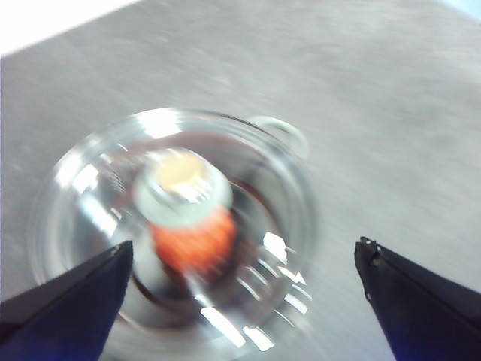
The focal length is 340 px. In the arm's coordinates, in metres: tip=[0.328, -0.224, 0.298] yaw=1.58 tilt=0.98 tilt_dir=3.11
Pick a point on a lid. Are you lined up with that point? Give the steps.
Lid: pixel (158, 323)
Going straight down, the gripper lands: below the picture
Error right in the picture ≈ -0.019 m
Error up in the picture ≈ -0.040 m (as if seen from straight overhead; perspective puts the point's pixel above the landing spot)
Picture right, in the arm's axes = (cos(yaw), sin(yaw)) = (cos(1.58), sin(1.58)) = (-0.009, 1.000)
Picture up, in the arm's axes = (-sin(yaw), cos(yaw)) = (-1.000, -0.009)
Move = error right × picture right + error up × picture up = -0.019 × (-0.009, 1.000) + (-0.040) × (-1.000, -0.009) = (0.040, -0.019) m
Goal = tip + move = (0.328, -0.224) + (0.040, -0.019) = (0.368, -0.243) m
Distance to move = √(0.040² + (-0.019)²) = 0.044 m
Lined up (within 0.02 m)? 0.044 ≥ 0.02, so no
